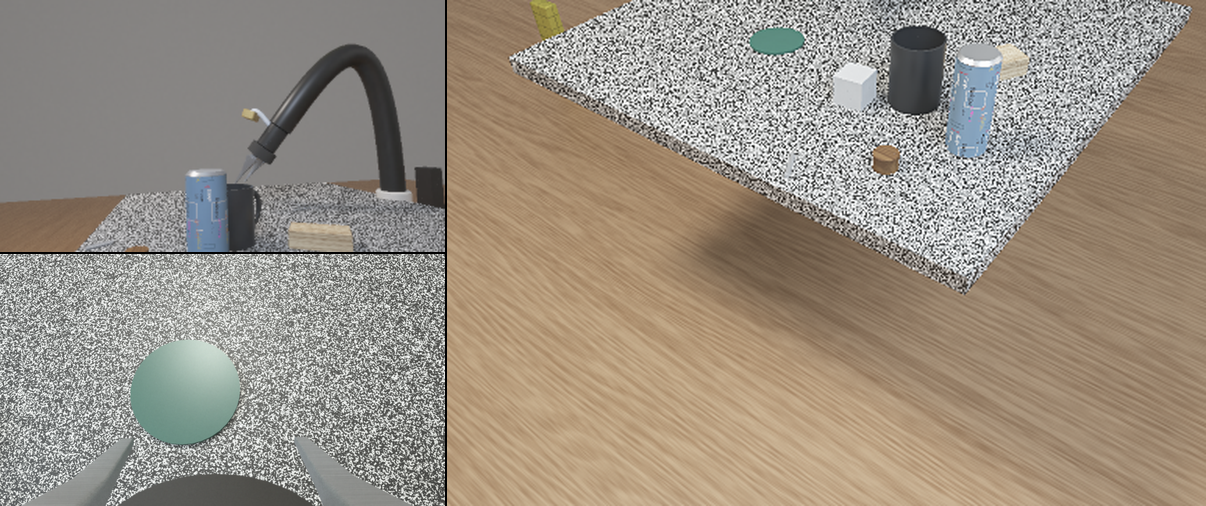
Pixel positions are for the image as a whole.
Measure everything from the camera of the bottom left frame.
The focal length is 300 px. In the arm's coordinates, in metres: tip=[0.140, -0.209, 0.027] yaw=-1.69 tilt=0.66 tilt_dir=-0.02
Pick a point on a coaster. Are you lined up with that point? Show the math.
Coaster: at (185, 392)
Going straight down, the gripper lands at: (221, 454)
Gap right in the picture ≈ -0.028 m
Gap up in the picture ≈ 0.049 m
Picture right, in the arm's axes = (cos(yaw), sin(yaw)) = (cos(-1.69), sin(-1.69)) = (-0.119, -0.993)
Picture up, in the arm's axes = (-sin(yaw), cos(yaw)) = (0.993, -0.119)
Move = gap right × picture right + gap up × picture up = -0.028 × (-0.119, -0.993) + 0.049 × (0.993, -0.119) = (0.052, 0.022) m
Goal = tip + move = (0.140, -0.209) + (0.052, 0.022) = (0.192, -0.187) m
Length of the move = √(0.052² + 0.022²) = 0.056 m
Lined up (within 0.02 m)? 0.056 ≥ 0.02, so no
